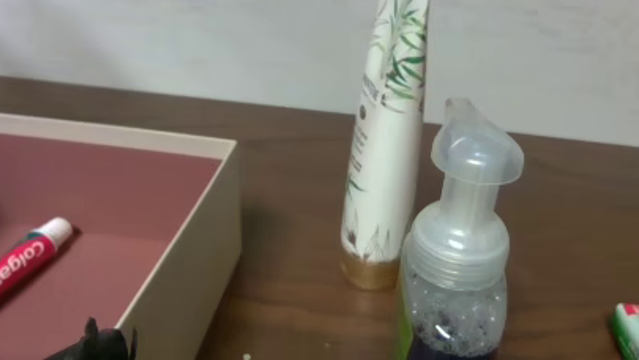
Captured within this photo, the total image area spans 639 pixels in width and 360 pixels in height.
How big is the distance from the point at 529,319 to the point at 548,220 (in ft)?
0.45

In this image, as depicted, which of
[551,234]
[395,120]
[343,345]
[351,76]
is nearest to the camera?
[395,120]

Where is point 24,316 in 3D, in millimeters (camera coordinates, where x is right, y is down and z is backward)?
(-176, 82, -329)

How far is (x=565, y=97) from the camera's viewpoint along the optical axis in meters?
0.58

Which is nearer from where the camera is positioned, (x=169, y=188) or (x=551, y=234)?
(x=169, y=188)

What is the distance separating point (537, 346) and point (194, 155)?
25.5 centimetres

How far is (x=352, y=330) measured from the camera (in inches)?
12.87

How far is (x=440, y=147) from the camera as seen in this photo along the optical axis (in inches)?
7.65

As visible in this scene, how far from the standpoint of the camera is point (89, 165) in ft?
1.20

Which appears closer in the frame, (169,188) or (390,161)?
(390,161)

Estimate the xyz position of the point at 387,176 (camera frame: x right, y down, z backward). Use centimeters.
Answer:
(4.3, -0.2, -31.4)

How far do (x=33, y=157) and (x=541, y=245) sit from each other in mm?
386

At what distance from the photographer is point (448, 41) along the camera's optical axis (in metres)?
0.57

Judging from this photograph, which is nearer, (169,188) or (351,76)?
(169,188)

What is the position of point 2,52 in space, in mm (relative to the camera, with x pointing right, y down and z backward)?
(-373, -151, -656)

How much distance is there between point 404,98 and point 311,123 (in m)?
0.32

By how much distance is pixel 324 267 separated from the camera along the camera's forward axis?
381 millimetres

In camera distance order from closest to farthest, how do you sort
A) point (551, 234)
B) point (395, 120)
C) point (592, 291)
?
point (395, 120) < point (592, 291) < point (551, 234)

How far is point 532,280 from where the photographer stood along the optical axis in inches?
14.64

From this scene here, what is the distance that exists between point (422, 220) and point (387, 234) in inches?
4.82

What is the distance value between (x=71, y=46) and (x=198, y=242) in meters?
0.46

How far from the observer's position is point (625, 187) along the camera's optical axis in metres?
0.50

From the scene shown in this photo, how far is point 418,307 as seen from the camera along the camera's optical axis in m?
0.20
